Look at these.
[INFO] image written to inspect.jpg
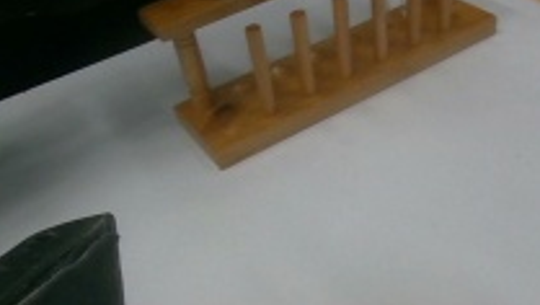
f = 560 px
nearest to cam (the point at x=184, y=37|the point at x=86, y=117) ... the point at x=184, y=37
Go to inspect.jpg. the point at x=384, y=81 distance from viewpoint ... 38.8 centimeters
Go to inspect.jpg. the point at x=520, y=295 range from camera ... 24.3 centimeters
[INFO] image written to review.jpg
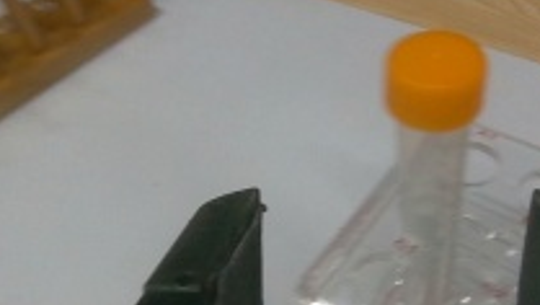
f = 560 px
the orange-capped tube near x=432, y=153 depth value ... 12.0 centimeters
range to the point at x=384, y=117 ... 27.8 centimeters
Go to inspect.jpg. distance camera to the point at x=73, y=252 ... 7.8 centimeters
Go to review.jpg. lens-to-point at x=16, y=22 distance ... 32.4 centimeters
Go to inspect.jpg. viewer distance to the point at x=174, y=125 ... 40.4 centimeters
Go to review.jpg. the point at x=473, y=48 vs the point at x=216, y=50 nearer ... the point at x=473, y=48
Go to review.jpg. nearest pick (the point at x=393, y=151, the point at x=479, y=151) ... the point at x=479, y=151
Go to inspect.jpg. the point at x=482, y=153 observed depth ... 32.3 centimeters
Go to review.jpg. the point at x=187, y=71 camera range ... 33.1 centimeters
